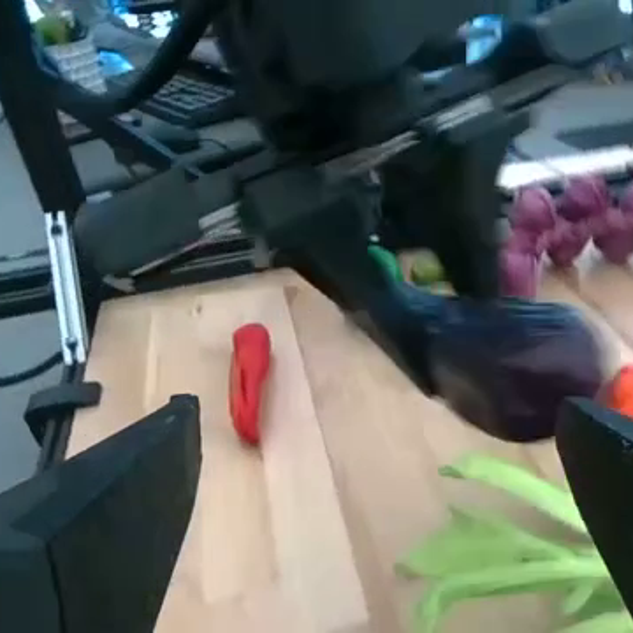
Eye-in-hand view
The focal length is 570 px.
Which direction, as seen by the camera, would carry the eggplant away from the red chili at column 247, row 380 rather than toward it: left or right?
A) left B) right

B)

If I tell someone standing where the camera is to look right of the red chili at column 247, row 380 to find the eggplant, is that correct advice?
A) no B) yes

B)

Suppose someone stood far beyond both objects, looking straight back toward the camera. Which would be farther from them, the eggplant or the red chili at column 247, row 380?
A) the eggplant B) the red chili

A)

